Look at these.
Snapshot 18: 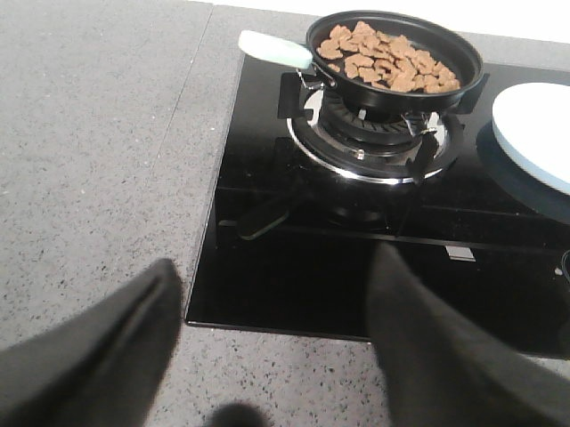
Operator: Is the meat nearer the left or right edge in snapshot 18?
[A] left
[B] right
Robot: B
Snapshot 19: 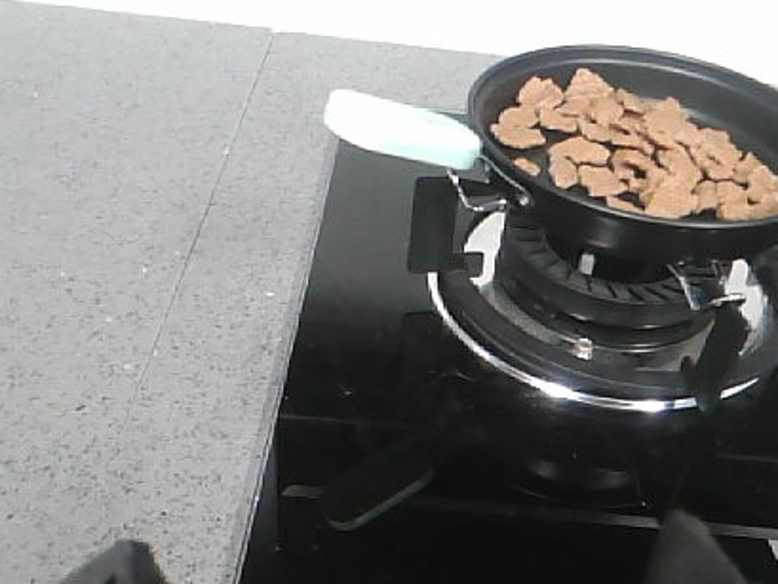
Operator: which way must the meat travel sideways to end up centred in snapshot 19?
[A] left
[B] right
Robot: A
